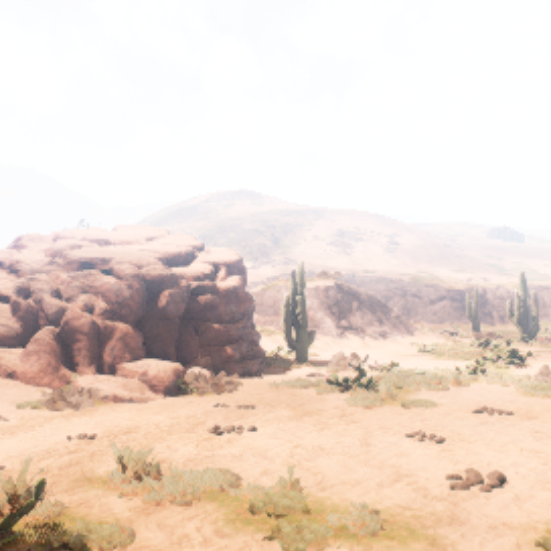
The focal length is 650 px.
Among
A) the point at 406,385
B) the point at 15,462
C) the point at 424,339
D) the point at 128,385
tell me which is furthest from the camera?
the point at 424,339

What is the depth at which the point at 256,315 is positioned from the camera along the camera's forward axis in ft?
112

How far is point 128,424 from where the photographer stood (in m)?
11.0

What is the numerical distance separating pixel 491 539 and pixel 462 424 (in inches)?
208

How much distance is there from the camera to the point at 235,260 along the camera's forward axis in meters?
22.2

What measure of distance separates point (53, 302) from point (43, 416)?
5.74 m

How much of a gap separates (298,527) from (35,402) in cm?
851

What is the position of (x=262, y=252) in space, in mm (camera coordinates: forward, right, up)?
(70805, -1681, 2545)

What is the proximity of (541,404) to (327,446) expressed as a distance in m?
6.10

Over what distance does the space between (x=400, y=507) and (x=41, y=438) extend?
18.2ft

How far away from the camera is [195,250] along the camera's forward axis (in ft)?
73.3

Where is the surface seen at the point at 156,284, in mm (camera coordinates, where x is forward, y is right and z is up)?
(17741, -3324, -256)

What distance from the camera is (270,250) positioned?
71.3 meters

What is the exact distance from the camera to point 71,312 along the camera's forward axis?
54.8 feet

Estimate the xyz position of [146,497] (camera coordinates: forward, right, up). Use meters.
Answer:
(6.86, -1.37, -2.31)

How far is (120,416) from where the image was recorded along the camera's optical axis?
38.7ft

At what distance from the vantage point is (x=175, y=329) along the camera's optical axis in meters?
17.8

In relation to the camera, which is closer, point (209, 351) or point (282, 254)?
point (209, 351)

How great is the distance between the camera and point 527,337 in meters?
35.8

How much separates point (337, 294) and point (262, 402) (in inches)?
857

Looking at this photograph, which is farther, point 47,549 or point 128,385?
point 128,385

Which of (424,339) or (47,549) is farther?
(424,339)

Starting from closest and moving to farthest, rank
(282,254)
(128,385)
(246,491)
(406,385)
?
(246,491)
(128,385)
(406,385)
(282,254)
